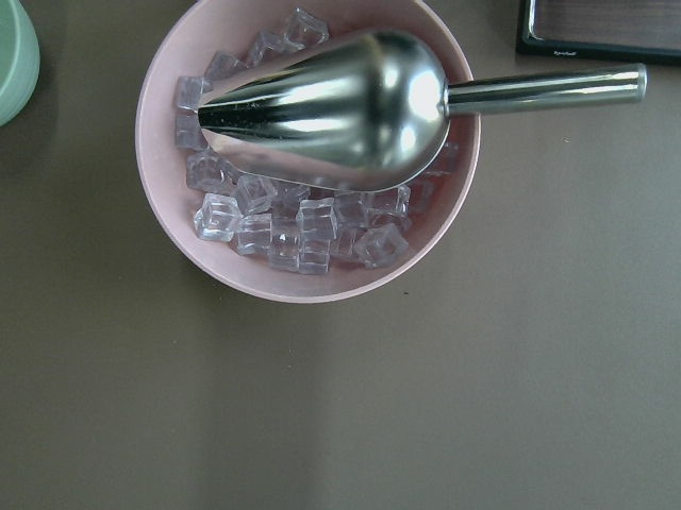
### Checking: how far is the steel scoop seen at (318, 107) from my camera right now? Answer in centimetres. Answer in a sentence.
The steel scoop seen at (318, 107) appears at a camera distance of 26.9cm.

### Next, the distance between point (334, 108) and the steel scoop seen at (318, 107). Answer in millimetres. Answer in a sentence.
The direct distance between point (334, 108) and the steel scoop seen at (318, 107) works out to 9mm.

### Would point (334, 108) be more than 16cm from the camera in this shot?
Yep

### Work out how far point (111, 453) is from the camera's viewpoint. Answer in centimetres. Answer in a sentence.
Along the camera's viewing axis, point (111, 453) is 38.0cm out.

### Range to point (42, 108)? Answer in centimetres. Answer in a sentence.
The distance from the camera to point (42, 108) is 39.4cm.

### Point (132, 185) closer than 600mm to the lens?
Yep

